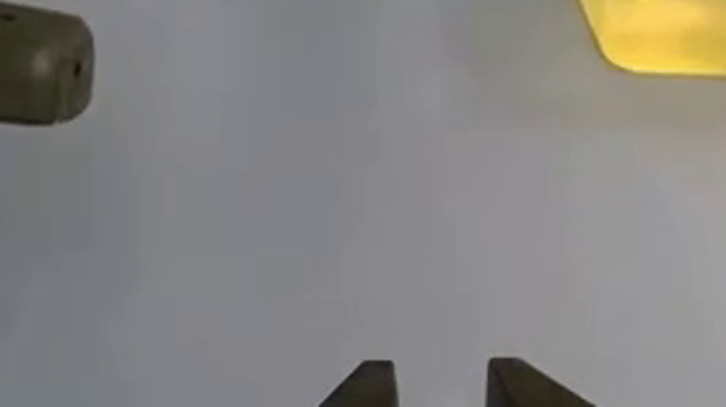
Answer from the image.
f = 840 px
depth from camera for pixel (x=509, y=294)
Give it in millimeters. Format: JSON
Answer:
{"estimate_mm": 340}
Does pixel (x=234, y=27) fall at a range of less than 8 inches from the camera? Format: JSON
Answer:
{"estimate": false}
